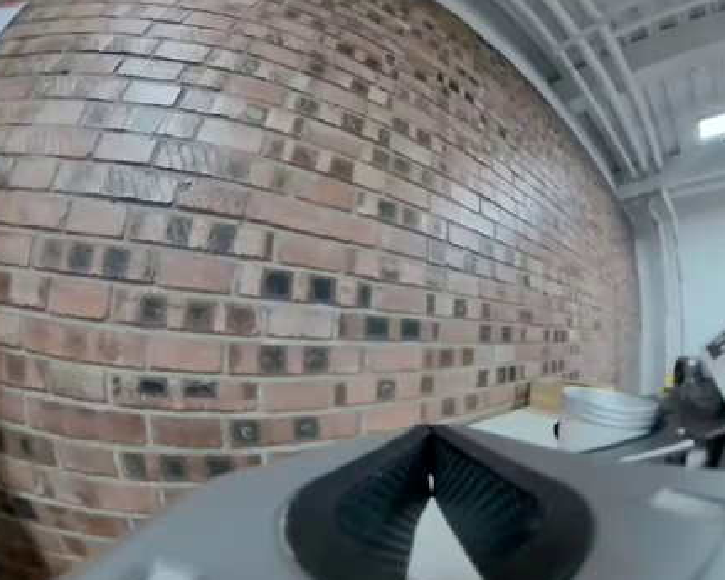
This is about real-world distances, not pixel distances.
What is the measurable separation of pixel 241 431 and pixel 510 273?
730mm

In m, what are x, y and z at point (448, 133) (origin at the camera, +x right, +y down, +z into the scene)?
(0.215, -0.429, 0.601)

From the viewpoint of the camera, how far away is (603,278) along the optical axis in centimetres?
105.3

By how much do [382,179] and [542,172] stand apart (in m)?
0.795

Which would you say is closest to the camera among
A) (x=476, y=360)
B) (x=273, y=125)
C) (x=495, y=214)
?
(x=273, y=125)

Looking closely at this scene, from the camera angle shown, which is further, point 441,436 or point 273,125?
point 273,125

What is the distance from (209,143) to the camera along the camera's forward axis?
374mm

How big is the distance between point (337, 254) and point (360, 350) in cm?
17.4

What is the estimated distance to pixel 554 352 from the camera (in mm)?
724

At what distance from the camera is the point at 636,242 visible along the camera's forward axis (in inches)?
68.96

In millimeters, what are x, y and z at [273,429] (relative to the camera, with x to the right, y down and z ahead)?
(-147, 216, 372)

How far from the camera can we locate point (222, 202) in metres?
0.380

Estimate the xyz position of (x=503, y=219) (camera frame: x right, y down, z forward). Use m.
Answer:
(0.409, -0.216, 0.662)

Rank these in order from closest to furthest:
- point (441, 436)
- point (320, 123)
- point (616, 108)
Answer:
point (441, 436) < point (320, 123) < point (616, 108)

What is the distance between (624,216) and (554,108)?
5.266 feet

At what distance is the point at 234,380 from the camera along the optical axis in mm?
362

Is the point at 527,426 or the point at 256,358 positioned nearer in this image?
the point at 256,358

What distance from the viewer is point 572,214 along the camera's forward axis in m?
0.919

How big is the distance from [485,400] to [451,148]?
0.672 meters

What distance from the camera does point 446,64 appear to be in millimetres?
642

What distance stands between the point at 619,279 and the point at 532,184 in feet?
4.393

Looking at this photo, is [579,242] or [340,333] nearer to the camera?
[340,333]

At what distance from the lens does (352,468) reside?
2.78 inches
